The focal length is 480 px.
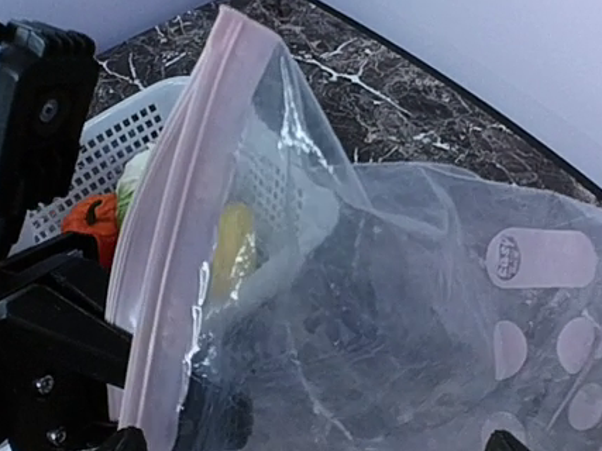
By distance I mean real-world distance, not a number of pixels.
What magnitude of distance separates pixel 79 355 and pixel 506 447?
0.111m

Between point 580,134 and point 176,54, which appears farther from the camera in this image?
point 176,54

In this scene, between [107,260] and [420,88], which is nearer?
[107,260]

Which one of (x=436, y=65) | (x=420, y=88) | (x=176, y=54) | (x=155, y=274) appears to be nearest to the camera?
(x=155, y=274)

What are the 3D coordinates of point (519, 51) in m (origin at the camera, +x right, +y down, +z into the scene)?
(0.255, -0.203, 0.500)

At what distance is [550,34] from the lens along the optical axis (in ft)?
1.478

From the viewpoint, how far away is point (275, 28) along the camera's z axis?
2.320 feet

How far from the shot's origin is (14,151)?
0.116m

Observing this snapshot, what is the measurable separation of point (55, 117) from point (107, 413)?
100mm

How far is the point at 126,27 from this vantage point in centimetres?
78.0

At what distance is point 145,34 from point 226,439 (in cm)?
76.1

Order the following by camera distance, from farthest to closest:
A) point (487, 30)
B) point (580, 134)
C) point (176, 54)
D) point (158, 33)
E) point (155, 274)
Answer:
1. point (158, 33)
2. point (176, 54)
3. point (487, 30)
4. point (580, 134)
5. point (155, 274)

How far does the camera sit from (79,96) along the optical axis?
0.427 ft

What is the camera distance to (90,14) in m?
0.722

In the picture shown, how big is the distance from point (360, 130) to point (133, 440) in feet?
1.640

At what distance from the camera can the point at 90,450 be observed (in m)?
0.138

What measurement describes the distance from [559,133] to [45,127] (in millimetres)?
547

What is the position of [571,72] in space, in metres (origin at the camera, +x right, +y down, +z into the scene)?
(0.294, -0.166, 0.451)

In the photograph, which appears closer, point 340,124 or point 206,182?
point 206,182

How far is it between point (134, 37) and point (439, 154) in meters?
0.547

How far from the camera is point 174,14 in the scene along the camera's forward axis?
2.692 feet

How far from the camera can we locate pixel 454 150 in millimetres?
523

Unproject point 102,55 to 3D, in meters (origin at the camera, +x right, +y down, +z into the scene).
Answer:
(-0.332, -0.280, 0.725)
